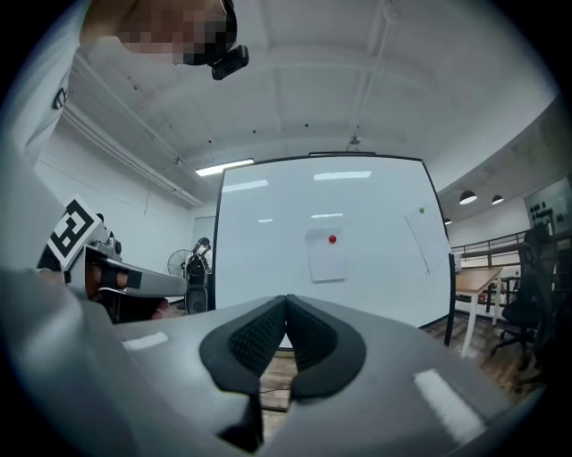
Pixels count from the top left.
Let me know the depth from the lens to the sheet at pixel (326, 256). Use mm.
The depth is 502mm.

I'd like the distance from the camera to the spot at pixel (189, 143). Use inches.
That's 91.9in.

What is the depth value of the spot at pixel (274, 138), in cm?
About 251.9cm from the camera.

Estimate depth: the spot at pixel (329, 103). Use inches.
Maybe 71.3in.

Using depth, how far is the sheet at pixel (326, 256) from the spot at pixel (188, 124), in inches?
approx 130.5in

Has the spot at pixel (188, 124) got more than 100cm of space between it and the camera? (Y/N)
Y

